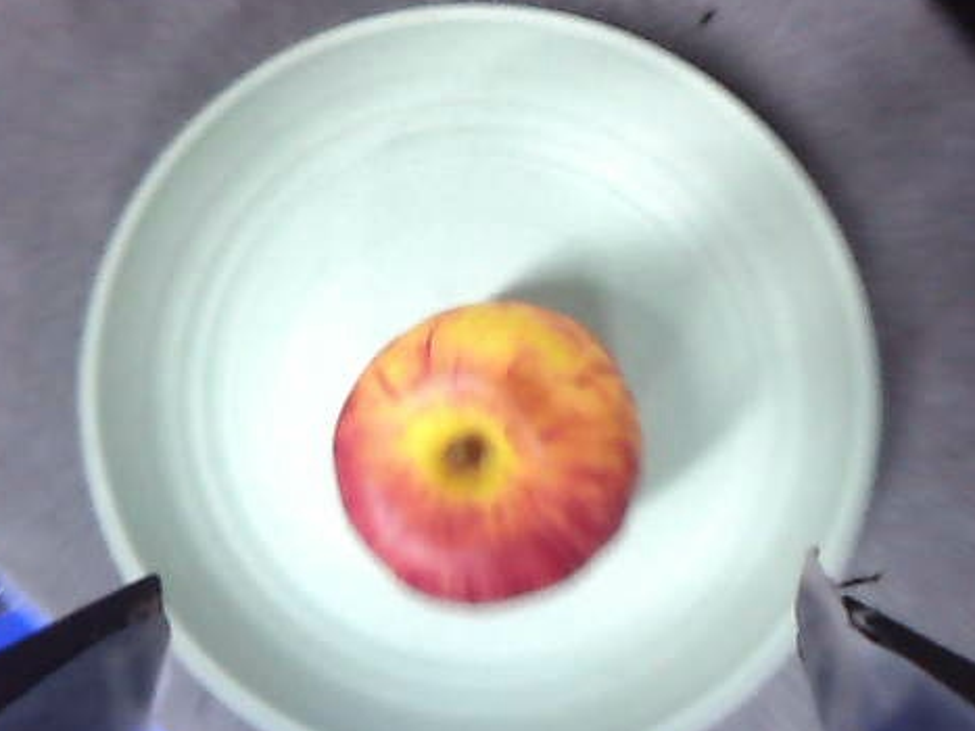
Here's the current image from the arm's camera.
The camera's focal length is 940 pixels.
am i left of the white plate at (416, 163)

No.

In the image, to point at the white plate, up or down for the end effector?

Up.

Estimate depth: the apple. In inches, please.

7.7 inches.

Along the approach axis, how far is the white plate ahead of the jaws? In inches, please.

5.5 inches.

